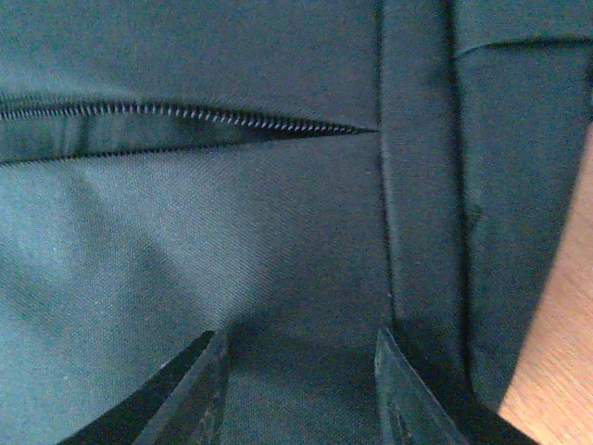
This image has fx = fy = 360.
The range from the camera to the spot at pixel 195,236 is 0.103 metres.
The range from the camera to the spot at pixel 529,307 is 0.099 metres.
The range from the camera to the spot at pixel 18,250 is 0.104 metres.
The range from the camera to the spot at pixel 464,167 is 0.103 metres.
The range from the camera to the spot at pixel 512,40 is 0.102 metres.
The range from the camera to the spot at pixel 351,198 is 0.104 metres.
